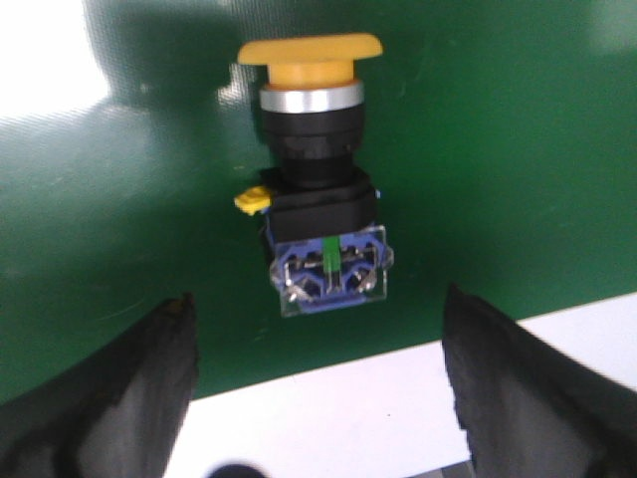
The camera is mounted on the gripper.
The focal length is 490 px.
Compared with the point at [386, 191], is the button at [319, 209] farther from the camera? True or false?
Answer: False.
